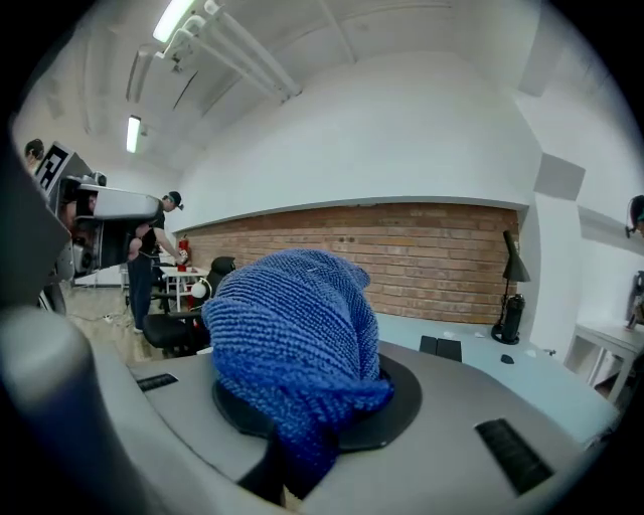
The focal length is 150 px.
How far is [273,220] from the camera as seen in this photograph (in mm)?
1313

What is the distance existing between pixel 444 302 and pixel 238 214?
69.53 inches

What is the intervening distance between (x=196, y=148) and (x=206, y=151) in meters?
0.481

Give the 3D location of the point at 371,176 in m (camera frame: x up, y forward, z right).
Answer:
(0.451, 0.800, 0.282)

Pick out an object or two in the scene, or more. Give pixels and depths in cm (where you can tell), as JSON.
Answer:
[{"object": "cloth", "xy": [296, 337]}, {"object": "telephone", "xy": [439, 348], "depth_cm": 30.3}]

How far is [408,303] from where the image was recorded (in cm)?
78.0

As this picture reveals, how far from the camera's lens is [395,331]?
61.1 cm

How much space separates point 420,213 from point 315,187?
67.8 cm

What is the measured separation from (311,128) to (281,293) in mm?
1435

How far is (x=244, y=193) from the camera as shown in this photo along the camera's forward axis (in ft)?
4.449

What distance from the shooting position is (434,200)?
0.683 meters

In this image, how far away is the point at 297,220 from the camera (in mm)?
1186

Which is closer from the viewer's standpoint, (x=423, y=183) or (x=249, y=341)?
(x=249, y=341)

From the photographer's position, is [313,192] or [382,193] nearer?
[382,193]

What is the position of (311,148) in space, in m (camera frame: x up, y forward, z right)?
(0.807, 1.017, -0.087)

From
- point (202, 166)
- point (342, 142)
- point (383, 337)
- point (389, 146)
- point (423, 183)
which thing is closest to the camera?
point (383, 337)

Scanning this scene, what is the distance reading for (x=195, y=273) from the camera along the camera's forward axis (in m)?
1.581

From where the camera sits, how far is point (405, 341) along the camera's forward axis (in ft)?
1.698
